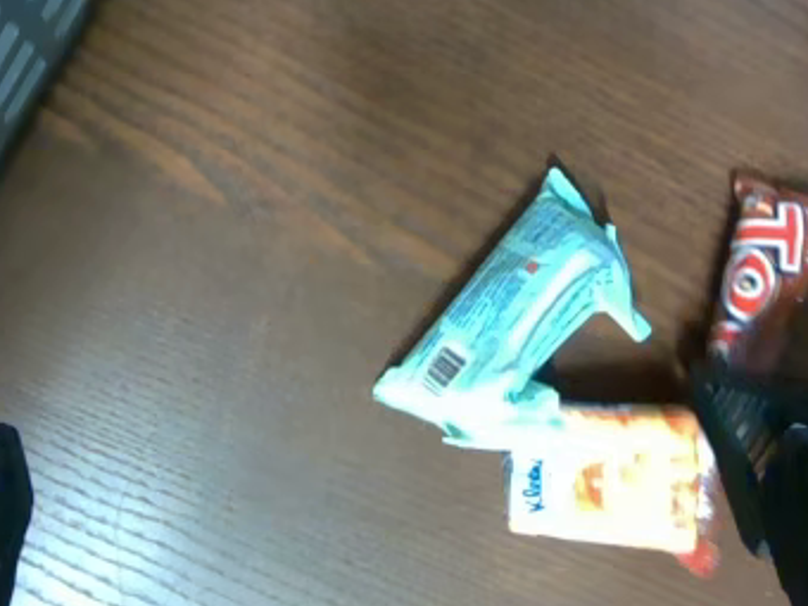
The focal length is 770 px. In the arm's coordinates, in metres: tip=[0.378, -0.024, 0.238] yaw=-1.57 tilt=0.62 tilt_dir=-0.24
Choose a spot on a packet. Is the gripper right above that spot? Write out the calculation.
Packet: pixel (552, 279)
Going straight down, the gripper lands at: (292, 355)
Error right in the image ≈ 0.102 m
Error up in the image ≈ 0.032 m
Image right, in the arm's axes = (cos(yaw), sin(yaw)) = (cos(-1.57), sin(-1.57)) = (0.001, -1.000)
Image up, in the arm's axes = (-sin(yaw), cos(yaw)) = (1.000, 0.001)
Move = error right * image right + error up * image up = 0.102 * (0.001, -1.000) + 0.032 * (1.000, 0.001) = (0.032, -0.102) m
Goal = tip + move = (0.378, -0.024) + (0.032, -0.102) = (0.410, -0.126) m
Length of the move = sqrt(0.032^2 + (-0.102)^2) = 0.107 m
Lined up (within 0.02 m)? 0.107 >= 0.02, so no
